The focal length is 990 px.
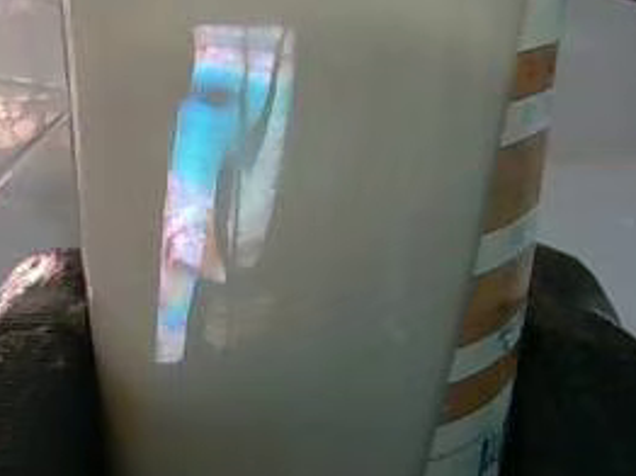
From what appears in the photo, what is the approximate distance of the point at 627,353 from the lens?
2.76 inches

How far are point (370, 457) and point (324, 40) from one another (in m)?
0.03

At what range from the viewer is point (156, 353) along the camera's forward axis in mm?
65

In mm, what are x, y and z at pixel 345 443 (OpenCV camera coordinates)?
(2, 14, 65)

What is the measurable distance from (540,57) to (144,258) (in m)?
0.03

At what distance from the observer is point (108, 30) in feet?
0.21

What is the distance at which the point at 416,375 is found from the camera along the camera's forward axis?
0.07m

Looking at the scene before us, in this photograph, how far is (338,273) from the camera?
2.43 inches

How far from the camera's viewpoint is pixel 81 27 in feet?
0.21

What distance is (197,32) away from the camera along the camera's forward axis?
61mm

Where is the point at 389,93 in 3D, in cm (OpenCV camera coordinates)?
(0.4, -0.9, 6.0)

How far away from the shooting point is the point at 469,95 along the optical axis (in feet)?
0.20

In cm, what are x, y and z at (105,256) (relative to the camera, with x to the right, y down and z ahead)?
(-1.5, 0.1, 6.6)

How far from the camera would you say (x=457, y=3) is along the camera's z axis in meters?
0.06
